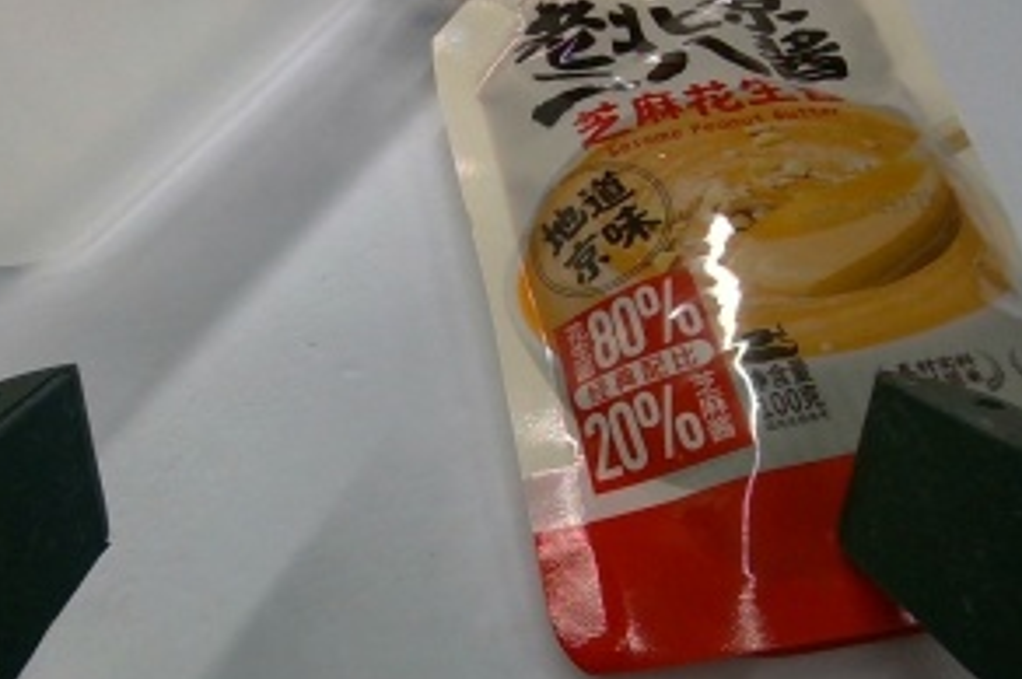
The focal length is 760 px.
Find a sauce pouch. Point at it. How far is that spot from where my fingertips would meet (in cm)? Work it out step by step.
Where the fingertips would meet: at (487, 426), depth ≈ 11.2 cm
Sauce pouch: at (743, 327), depth ≈ 10.9 cm
Ahead = object depth − fingertip depth = 10.9 − 11.2 = -0.3 cm
Right of the fingertips ≈ 3.7 cm
Down from the fingertips ≈ -1.4 cm
Straight-line distance = √(ahead² + right² + down²) = √((-0.3)² + 3.7² + (-1.4)²) = 4.0 cm
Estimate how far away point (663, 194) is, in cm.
12.3
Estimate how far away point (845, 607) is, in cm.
9.7
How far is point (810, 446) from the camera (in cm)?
10.1
